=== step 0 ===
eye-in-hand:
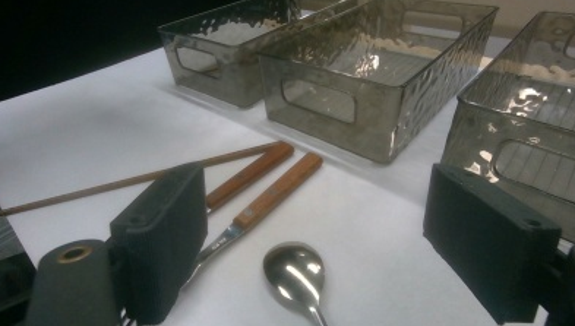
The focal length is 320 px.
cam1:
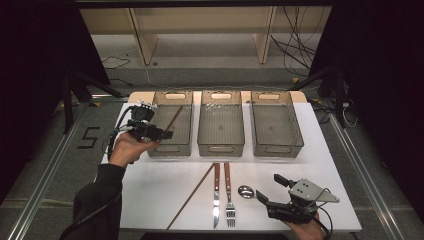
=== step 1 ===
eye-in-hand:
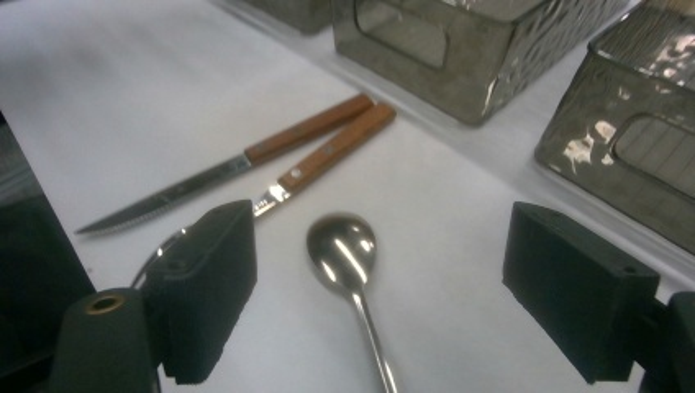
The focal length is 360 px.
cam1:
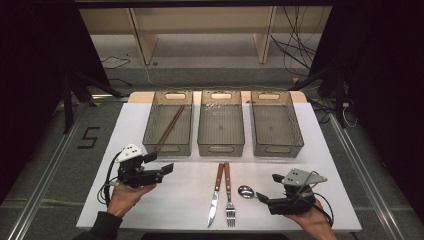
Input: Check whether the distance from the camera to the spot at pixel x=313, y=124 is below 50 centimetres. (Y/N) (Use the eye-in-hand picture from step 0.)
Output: Y
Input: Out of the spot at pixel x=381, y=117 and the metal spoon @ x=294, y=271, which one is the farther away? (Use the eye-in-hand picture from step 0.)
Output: spot at pixel x=381, y=117
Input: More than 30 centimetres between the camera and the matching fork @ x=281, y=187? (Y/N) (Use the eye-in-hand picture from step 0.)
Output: N
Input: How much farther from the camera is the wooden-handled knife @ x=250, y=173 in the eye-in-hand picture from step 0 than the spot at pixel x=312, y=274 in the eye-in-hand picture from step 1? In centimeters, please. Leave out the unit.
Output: 8.0
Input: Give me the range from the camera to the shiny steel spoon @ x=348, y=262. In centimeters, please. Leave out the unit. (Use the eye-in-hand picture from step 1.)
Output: 19.0
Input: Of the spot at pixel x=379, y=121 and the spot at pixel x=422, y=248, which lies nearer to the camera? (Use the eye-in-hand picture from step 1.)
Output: spot at pixel x=422, y=248
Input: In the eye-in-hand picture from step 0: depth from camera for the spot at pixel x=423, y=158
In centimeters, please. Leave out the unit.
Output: 28.6
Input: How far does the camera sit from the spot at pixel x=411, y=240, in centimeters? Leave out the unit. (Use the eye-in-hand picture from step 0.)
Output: 22.0
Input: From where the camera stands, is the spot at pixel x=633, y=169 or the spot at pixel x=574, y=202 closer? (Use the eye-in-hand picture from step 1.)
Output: spot at pixel x=633, y=169
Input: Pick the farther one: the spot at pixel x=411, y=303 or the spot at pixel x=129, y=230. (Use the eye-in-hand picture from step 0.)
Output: spot at pixel x=411, y=303
